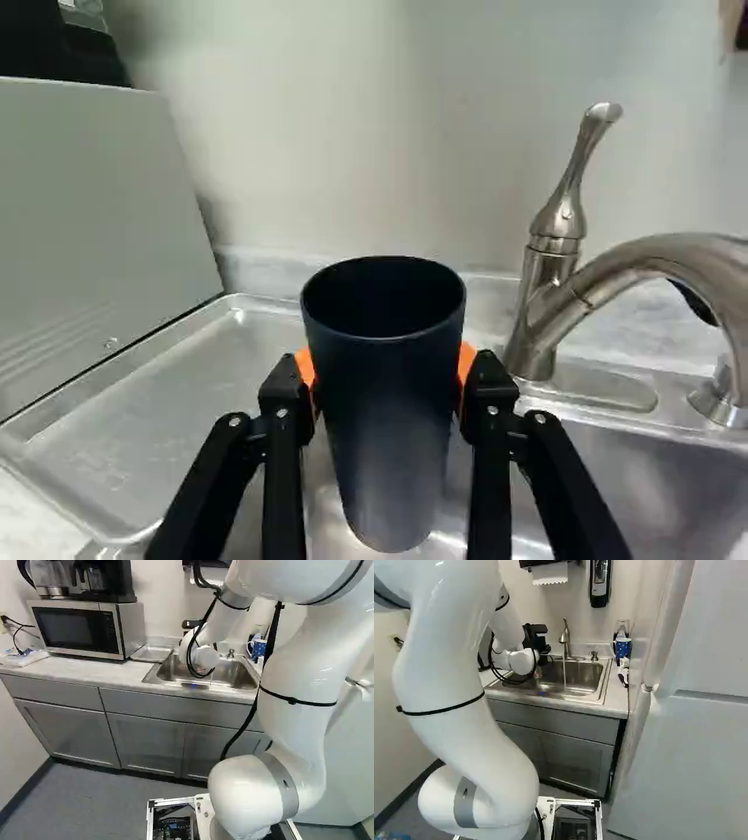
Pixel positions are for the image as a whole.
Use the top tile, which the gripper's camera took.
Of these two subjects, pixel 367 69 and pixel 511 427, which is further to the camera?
pixel 367 69

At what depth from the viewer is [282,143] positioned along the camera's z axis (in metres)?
0.413

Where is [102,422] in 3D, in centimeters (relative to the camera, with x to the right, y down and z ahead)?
(-29.7, 13.8, 28.8)

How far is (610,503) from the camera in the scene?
22.5cm

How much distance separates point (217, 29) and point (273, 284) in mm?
367

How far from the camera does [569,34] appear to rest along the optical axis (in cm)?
27.8

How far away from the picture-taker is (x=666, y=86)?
27.0 centimetres

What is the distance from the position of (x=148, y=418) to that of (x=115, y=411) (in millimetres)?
45

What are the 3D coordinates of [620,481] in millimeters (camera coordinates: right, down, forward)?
(203, 164, 237)

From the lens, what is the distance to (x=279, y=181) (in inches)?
17.26

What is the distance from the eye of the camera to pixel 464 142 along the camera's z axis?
0.346 m

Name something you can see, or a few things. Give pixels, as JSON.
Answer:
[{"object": "tall dark cylindrical cup", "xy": [385, 396]}]

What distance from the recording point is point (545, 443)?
10.8 centimetres

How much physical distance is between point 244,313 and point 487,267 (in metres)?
0.407

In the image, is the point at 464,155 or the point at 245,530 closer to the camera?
the point at 245,530

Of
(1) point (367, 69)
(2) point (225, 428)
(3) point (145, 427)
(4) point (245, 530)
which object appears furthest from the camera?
(1) point (367, 69)

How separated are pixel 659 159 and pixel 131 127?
603mm

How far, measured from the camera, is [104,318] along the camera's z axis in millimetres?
329
